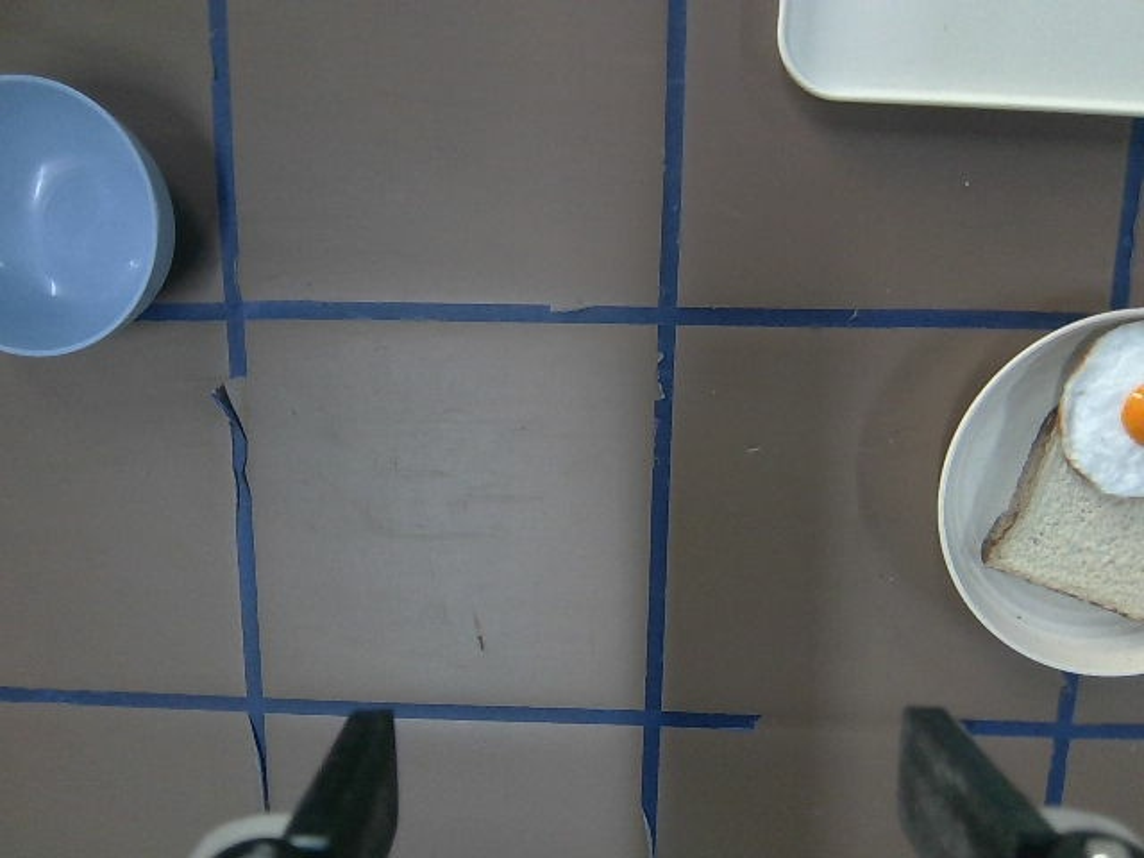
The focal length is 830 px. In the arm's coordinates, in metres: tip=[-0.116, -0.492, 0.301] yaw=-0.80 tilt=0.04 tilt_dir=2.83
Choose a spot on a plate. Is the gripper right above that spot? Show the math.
Plate: at (975, 519)
Spot straight below the gripper: (622, 461)
Gap right in the picture ≈ 0.195 m
Gap up in the picture ≈ -0.033 m
Picture right, in the arm's axes = (cos(yaw), sin(yaw)) = (cos(-0.80), sin(-0.80)) = (0.697, -0.717)
Picture up, in the arm's axes = (-sin(yaw), cos(yaw)) = (0.717, 0.697)
Move = gap right · picture right + gap up · picture up = 0.195 · (0.697, -0.717) + (-0.033) · (0.717, 0.697) = (0.112, -0.163) m
Goal = tip + move = (-0.116, -0.492) + (0.112, -0.163) = (-0.004, -0.655) m
Distance to move = √(0.112² + (-0.163)²) = 0.198 m
Lined up (within 0.02 m)? 0.198 ≥ 0.02, so no
